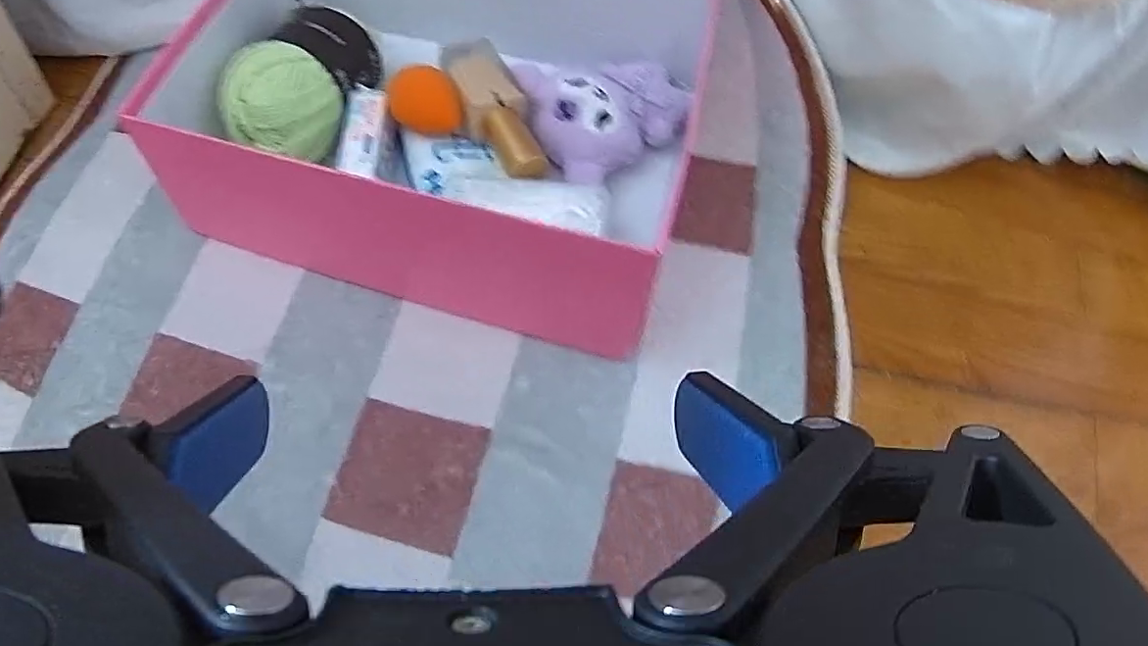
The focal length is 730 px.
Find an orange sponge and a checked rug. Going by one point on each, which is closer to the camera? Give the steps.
Orange sponge: pixel (425, 99), depth ≈ 42.1 cm
Checked rug: pixel (502, 408), depth ≈ 36.3 cm
Depths: 36.3 < 42.1
Closer: checked rug
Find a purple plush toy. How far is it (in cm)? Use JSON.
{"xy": [599, 119], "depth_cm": 42.1}
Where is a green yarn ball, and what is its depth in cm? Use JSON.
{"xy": [281, 104], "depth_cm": 40.5}
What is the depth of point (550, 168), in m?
0.424
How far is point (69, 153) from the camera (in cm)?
48.8
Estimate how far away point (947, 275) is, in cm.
39.1
